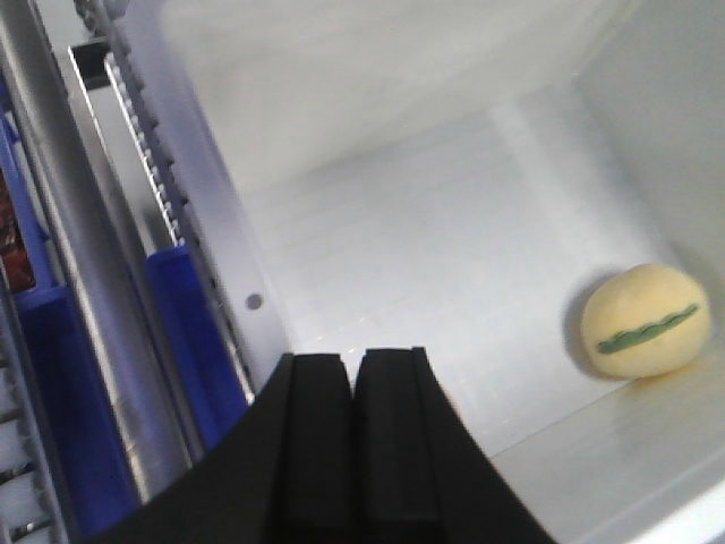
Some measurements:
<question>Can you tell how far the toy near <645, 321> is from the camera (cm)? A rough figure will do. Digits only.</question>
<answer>39</answer>
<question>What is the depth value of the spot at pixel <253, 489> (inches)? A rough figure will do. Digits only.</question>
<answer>3</answer>
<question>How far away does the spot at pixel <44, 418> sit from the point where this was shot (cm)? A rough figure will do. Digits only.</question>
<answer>38</answer>
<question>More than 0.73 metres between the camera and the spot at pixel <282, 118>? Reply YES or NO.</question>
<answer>NO</answer>
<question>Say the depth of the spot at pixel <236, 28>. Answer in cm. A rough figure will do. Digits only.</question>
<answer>27</answer>
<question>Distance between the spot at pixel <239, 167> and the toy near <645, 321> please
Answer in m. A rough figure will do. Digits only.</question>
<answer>0.30</answer>
